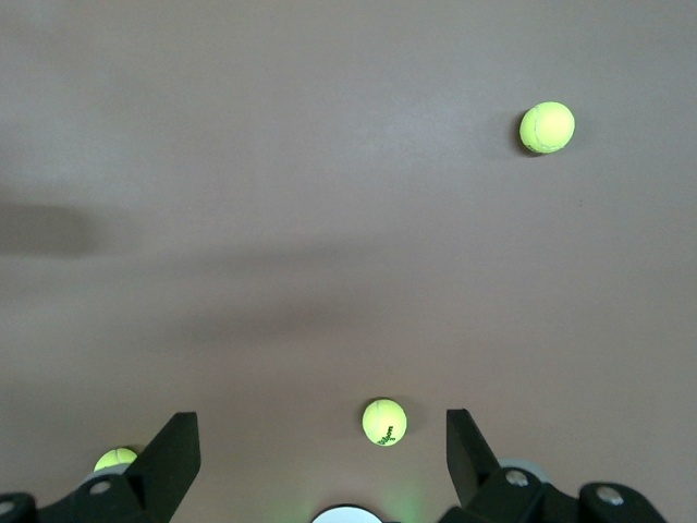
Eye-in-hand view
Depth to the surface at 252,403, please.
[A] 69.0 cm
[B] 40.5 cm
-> A
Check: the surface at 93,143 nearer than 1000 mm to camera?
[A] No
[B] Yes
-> B
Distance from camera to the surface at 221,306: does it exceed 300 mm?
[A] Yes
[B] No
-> A
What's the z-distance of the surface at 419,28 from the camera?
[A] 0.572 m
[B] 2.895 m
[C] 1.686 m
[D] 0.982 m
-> A
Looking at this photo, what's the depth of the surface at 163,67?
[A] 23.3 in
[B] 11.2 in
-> A
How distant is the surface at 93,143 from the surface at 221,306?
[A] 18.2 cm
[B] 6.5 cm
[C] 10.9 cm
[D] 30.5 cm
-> D
